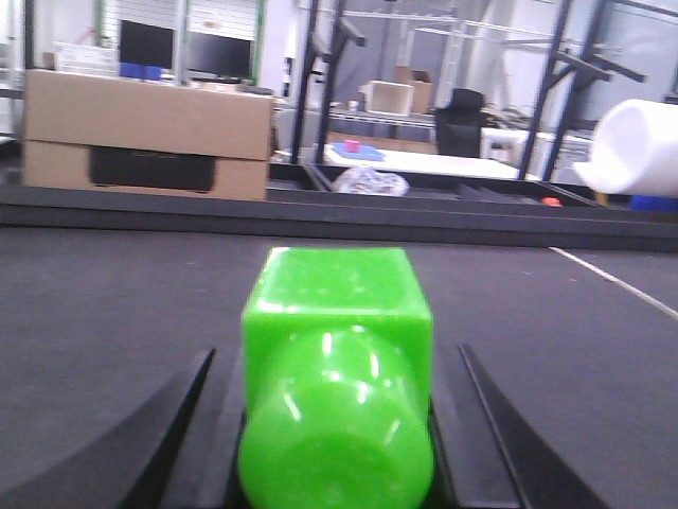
For the cardboard box at [147, 133] and the spot at pixel [207, 445], whose distance to the camera is larger? -> The cardboard box at [147, 133]
For the bright green block at [336, 319] and the spot at pixel [144, 285], whose distance to the camera is larger? -> The spot at pixel [144, 285]
For the white foam roll at [635, 143] and the spot at pixel [338, 433], whose distance to the camera is larger? -> The white foam roll at [635, 143]
